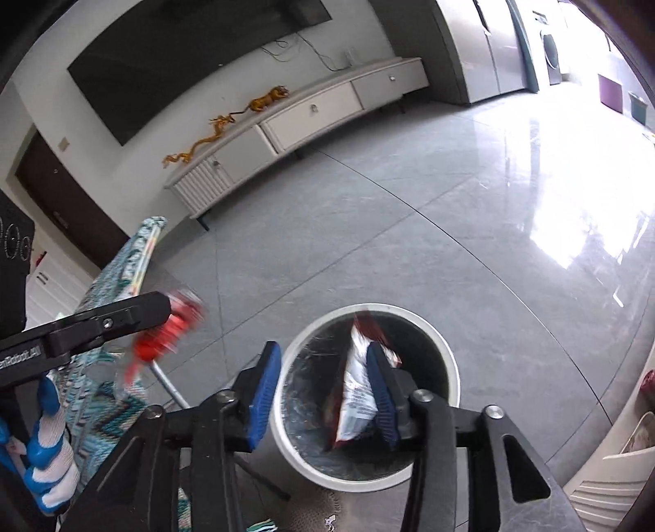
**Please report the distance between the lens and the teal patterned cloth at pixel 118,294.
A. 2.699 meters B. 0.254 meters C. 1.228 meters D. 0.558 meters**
B.

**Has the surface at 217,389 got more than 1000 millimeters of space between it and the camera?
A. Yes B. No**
B.

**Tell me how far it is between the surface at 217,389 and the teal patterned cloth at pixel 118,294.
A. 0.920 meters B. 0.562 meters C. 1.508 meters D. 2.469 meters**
B.

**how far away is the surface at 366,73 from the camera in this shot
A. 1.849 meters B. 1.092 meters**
B.

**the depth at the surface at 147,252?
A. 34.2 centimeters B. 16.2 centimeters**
A.

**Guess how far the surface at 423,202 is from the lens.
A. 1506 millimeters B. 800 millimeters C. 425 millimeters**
B.

